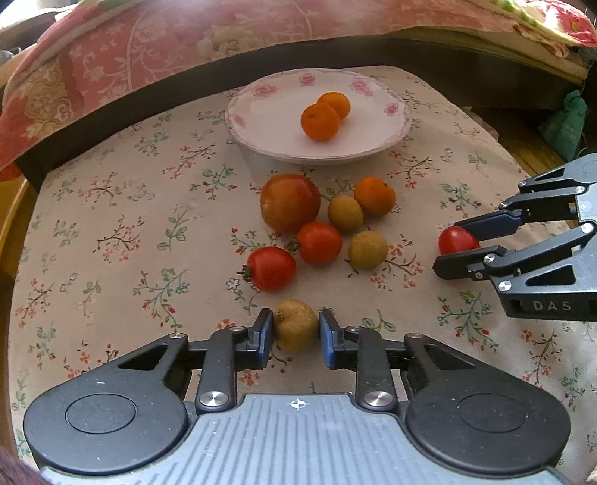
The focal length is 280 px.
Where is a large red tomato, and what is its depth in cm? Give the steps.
Position in the image: (290, 202)
Endpoints: (260, 204), (320, 204)
Span in the image = 320 - 260 = 60 px
Physical span ≈ 4.2 cm
Distance from the camera = focal length × physical span / span in the image = 280 × 4.2 / 60 = 19.6 cm
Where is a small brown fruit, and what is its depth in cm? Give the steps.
Position in the image: (296, 324)
Endpoints: (295, 299), (297, 351)
Span in the image = √((297 - 295)² + (351 - 299)²) = 52 px
Physical span ≈ 2.8 cm
Distance from the camera = focal length × physical span / span in the image = 280 × 2.8 / 52 = 15.1 cm
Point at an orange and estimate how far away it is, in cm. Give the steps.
Position in the image: (374, 195)
Endpoints: (362, 178), (388, 212)
Span in the image = √((388 - 362)² + (212 - 178)²) = 43 px
Physical span ≈ 3.2 cm
Distance from the camera = focal length × physical span / span in the image = 280 × 3.2 / 43 = 20.8 cm
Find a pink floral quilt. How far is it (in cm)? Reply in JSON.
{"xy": [149, 45], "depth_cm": 24.1}
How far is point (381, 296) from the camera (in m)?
0.179
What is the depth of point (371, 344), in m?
0.095
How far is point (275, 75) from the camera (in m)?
0.286
